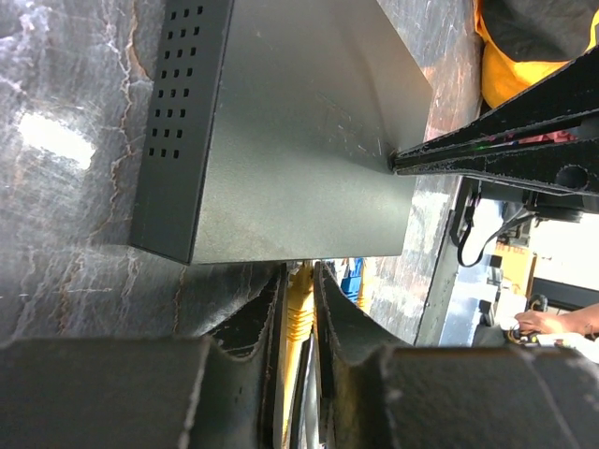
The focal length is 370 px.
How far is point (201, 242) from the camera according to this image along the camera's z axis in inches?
3.40

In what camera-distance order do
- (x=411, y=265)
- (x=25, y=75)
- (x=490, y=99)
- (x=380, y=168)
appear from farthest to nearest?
1. (x=490, y=99)
2. (x=411, y=265)
3. (x=380, y=168)
4. (x=25, y=75)

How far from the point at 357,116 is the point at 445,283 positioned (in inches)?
14.94

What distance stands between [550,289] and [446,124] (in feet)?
12.965

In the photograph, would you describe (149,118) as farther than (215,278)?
No

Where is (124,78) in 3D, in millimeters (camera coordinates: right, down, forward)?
(-44, -36, 89)

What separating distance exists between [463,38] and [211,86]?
1.145ft

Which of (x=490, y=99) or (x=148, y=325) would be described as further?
(x=490, y=99)

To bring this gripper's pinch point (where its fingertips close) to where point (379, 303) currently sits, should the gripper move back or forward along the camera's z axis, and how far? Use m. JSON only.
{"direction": "forward", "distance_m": 0.128}

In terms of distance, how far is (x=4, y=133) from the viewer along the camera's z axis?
7.2 centimetres

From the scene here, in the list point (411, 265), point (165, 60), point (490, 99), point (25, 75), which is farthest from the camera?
point (490, 99)

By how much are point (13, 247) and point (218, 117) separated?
51 mm

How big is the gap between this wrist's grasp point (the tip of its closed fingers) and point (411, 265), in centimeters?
20.7

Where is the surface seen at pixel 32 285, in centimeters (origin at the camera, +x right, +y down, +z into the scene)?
(-6.0, 1.3, 8.1)

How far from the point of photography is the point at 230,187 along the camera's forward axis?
91 mm

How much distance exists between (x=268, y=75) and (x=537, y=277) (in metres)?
4.416

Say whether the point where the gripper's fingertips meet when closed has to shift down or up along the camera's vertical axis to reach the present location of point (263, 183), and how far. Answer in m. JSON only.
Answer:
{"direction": "up", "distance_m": 0.030}

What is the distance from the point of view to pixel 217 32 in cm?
8.4

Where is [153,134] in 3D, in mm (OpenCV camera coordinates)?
(-40, -24, 95)

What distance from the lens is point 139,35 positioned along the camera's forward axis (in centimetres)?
9.1

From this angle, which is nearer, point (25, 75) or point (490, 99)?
point (25, 75)

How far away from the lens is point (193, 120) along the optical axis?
3.40 inches

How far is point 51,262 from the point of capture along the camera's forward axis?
0.272 feet

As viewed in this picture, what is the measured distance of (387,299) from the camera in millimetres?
291

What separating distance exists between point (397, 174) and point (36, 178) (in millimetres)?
152

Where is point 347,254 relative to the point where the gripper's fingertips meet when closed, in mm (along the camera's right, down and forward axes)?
(20, -6, 6)

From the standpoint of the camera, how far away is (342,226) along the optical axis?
146 mm
